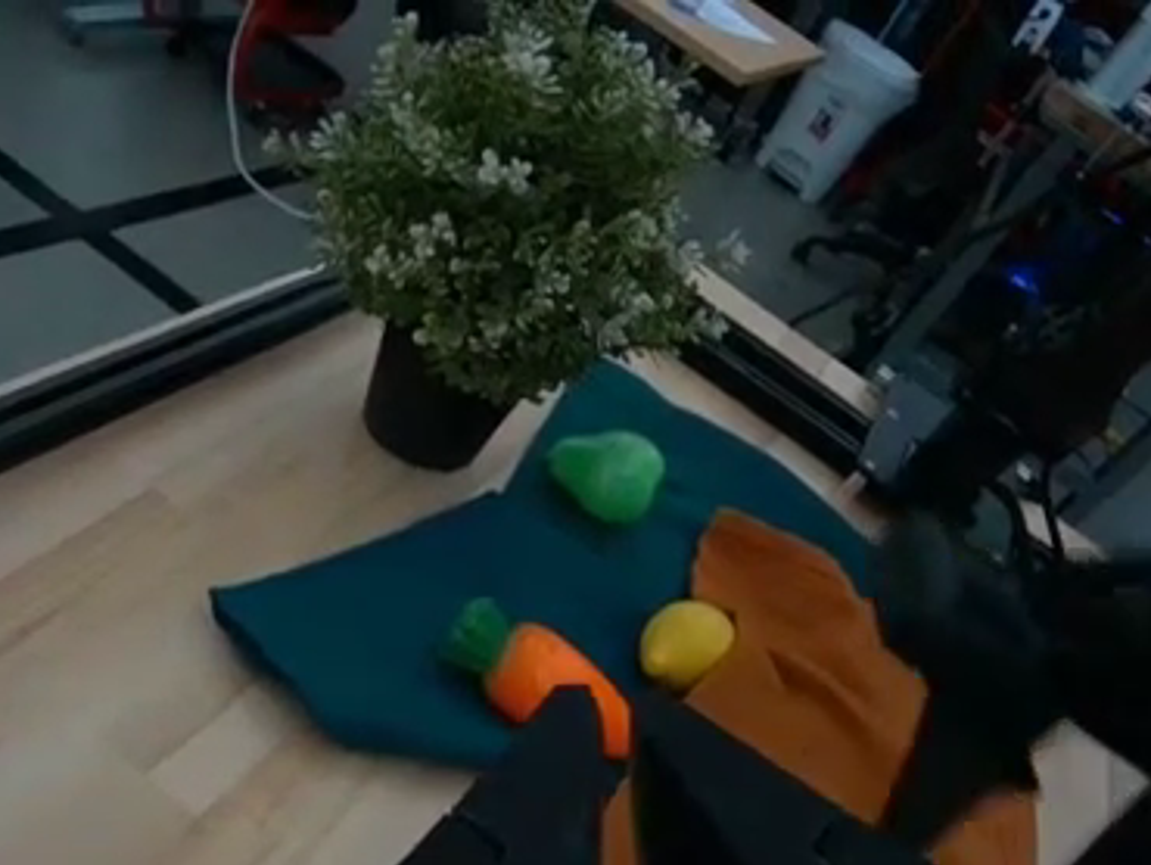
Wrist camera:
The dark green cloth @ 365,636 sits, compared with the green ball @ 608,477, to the left in the photo.
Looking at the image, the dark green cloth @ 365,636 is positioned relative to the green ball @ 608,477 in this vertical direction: down.
